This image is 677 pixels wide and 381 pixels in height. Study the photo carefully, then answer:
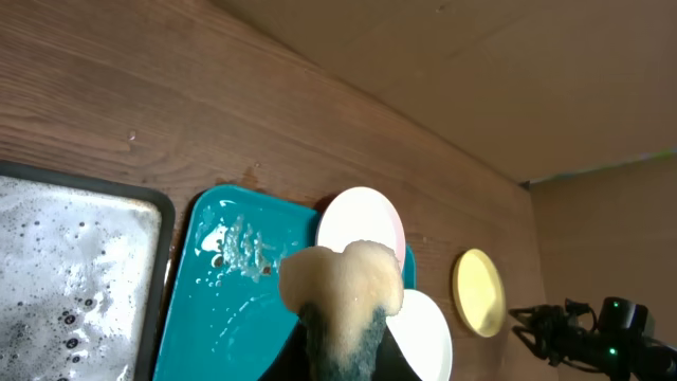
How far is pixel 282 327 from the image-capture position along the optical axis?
17.58 inches

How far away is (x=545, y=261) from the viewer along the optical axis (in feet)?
3.471

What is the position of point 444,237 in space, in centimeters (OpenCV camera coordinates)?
(22.8, 10.0, 74.5)

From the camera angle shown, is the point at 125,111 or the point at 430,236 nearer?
the point at 125,111

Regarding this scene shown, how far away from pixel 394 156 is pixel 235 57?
35.0 cm

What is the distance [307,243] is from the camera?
0.503 metres

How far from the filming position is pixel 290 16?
0.514 meters

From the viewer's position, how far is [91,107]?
1.204ft

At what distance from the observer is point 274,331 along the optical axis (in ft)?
1.437

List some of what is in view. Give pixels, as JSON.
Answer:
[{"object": "foamy sponge", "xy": [341, 291]}]

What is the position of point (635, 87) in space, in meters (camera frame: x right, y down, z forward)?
(0.534, -0.188, 0.614)

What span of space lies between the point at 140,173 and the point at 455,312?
0.625 metres

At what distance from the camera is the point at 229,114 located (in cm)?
47.4

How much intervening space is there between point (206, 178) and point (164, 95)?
0.372 feet

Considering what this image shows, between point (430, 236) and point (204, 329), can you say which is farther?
point (430, 236)

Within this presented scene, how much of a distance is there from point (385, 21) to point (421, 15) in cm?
5.3

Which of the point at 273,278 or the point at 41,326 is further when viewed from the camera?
the point at 273,278

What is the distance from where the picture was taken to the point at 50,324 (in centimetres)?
29.7
